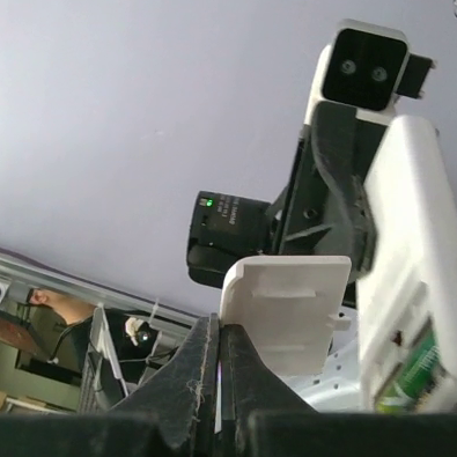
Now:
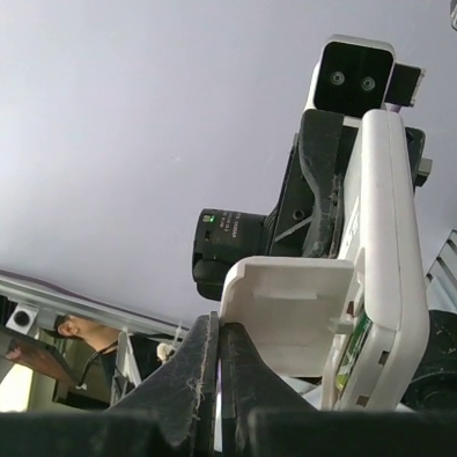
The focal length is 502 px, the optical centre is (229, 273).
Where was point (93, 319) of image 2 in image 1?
[67, 294]
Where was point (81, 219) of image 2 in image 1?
[57, 190]
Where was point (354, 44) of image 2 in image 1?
[369, 32]
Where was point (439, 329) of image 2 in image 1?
hidden
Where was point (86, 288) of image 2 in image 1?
[60, 262]
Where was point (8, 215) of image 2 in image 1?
out of view
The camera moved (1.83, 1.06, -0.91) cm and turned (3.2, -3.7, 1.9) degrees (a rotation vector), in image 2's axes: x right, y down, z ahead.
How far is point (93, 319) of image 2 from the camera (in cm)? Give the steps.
Same point in image 1: (67, 294)
Lens distortion: small
With the camera's turn undone = (67, 294) rotated by (-3.2, 3.7, -1.9) degrees = (103, 326)
Disparity in x = 103 − 93 = 10 px
Pixels from centre = 103 − 229 = -126 px
Depth = (focal length × move right − pixels from centre × move ahead) / disparity = (502 × 1.83 − (-126) × (-0.91)) / 10 = (918.66 − 114.66) / 10 = 804 / 10 = 80.4 cm
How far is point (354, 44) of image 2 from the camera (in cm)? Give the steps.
Same point in image 1: (369, 32)
Lens distortion: small
With the camera's turn undone = (369, 32) rotated by (-3.2, 3.7, -1.9) degrees = (393, 56)
Disparity in x = 393 − 354 = 39 px
Pixels from centre = 393 − 229 = 164 px
Depth = (focal length × move right − pixels from centre × move ahead) / disparity = (502 × 1.83 − 164 × (-0.91)) / 39 = (918.66 − (-149.24)) / 39 = 1067.9 / 39 = 27.4 cm
